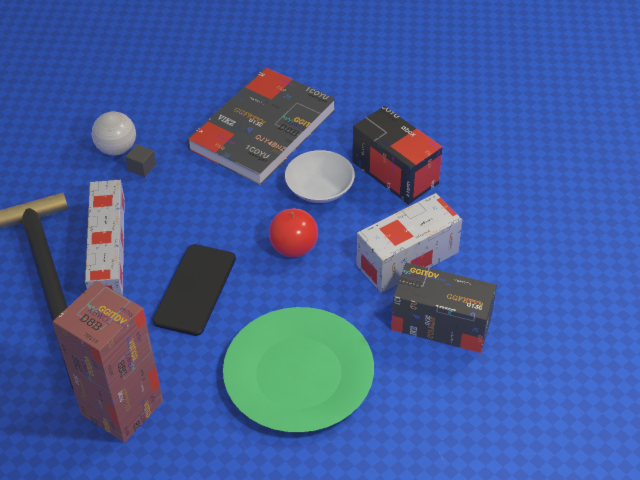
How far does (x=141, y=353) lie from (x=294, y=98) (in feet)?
1.968

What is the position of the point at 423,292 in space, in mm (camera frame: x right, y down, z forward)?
(134, 68, 1451)

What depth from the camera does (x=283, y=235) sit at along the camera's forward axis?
154.7 centimetres

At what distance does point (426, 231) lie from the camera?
1.524 metres

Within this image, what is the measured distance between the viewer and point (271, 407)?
1.415m

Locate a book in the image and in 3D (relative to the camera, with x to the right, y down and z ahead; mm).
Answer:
(261, 125), at (-91, -178, 1738)

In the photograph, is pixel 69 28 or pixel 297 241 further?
pixel 69 28

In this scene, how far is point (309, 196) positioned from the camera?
1663mm

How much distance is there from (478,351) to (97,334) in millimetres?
508

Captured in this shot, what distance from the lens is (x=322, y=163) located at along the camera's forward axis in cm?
169.3

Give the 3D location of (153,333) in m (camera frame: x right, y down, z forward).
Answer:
(-0.224, 0.126, 1.505)

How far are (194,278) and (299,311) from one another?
161 mm

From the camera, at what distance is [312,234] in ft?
5.108

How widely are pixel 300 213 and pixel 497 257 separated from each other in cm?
28.6

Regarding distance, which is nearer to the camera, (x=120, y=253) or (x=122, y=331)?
(x=122, y=331)

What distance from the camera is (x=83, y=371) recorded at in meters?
1.317

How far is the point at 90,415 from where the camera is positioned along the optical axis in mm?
1403

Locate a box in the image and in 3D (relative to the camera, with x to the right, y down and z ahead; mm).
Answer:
(408, 241), at (120, 2, 1512)

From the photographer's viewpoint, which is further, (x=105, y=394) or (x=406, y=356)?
(x=406, y=356)
